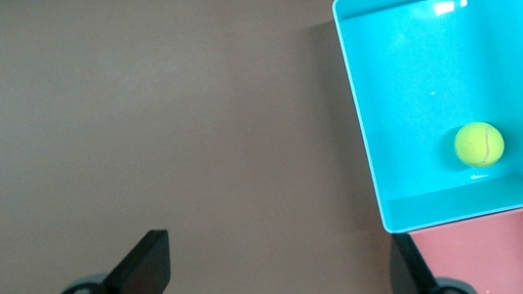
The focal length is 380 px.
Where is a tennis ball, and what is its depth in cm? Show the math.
Pixel: (479, 144)
Opposite edges: (454, 145), (503, 145)
Size in the image = 503 − 454 = 49 px
Actual size ≈ 6.7 cm
Distance = focal length × actual size ÷ size in the image = 380 × 6.7 ÷ 49 = 52.0 cm
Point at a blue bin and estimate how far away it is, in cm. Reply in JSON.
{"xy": [440, 48], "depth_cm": 58.5}
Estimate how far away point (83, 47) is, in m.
0.626
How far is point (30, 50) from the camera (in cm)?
63.4
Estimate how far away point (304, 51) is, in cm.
59.9
